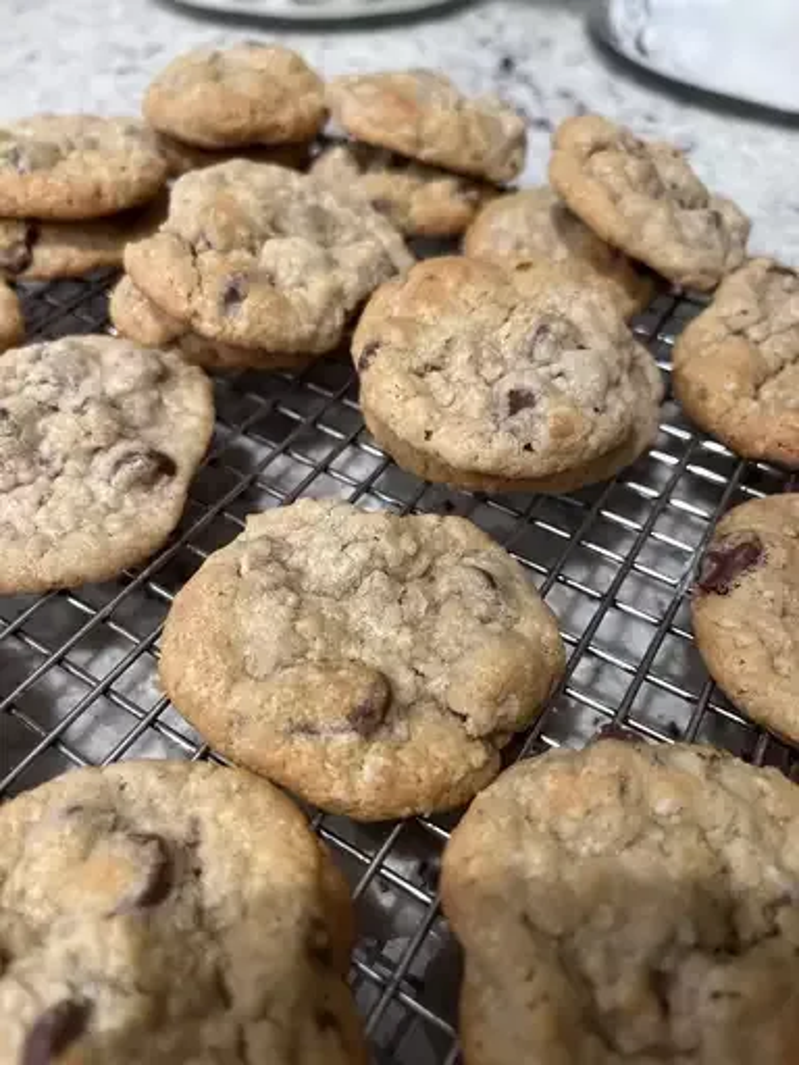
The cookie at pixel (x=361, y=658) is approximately 7.0 cm in width.
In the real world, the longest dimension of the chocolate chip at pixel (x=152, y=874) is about 1.1 cm.
